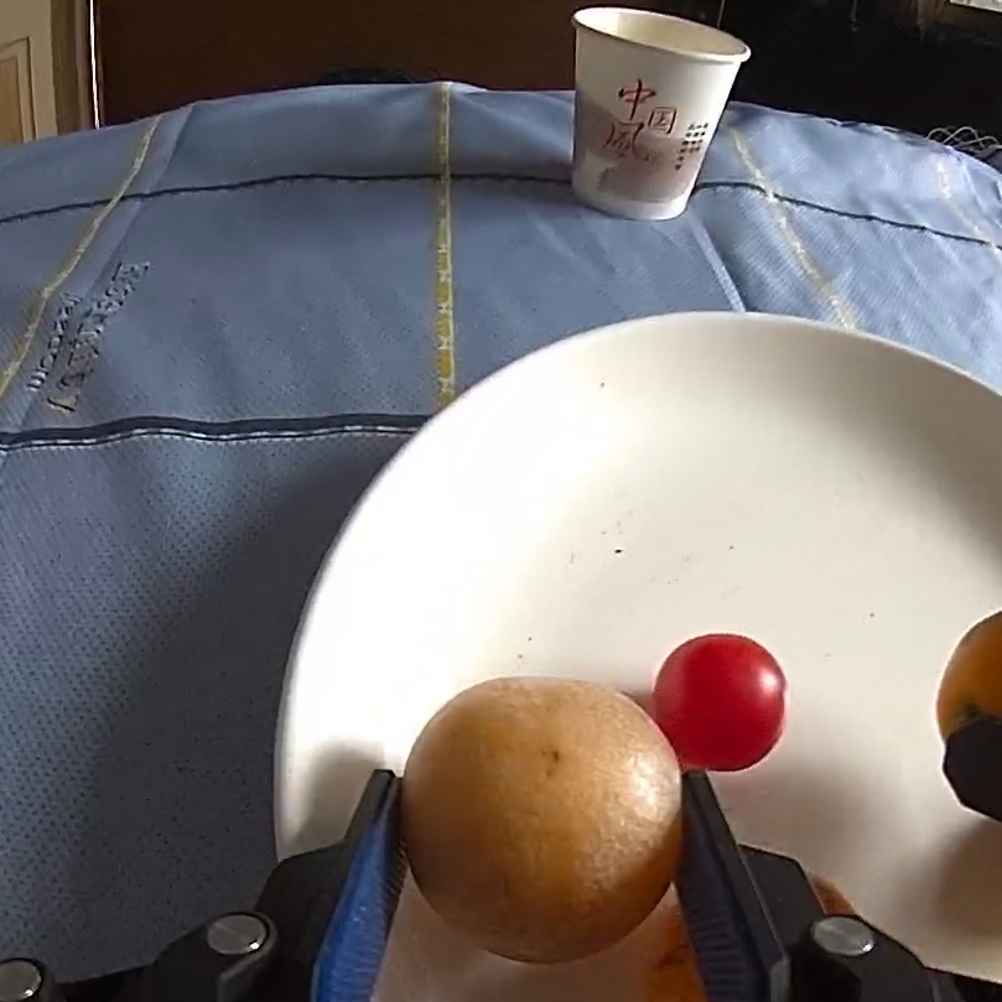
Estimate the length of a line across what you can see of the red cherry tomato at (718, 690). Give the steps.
Real span ≈ 2.7 cm
Edges: (718, 633), (718, 772)
Span in pixels = 772 − 633 = 139 px
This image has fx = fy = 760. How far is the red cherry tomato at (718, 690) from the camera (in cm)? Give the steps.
Distance from the camera = focal length × real span / span in pixels = 760 × 2.7 / 139 = 14.8 cm
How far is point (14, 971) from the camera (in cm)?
6.3
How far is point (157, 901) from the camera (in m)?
0.133
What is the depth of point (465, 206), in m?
0.286
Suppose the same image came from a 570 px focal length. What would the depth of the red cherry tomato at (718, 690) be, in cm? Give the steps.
Distance from the camera = focal length × real span / span in pixels = 570 × 2.7 / 139 = 11.1 cm
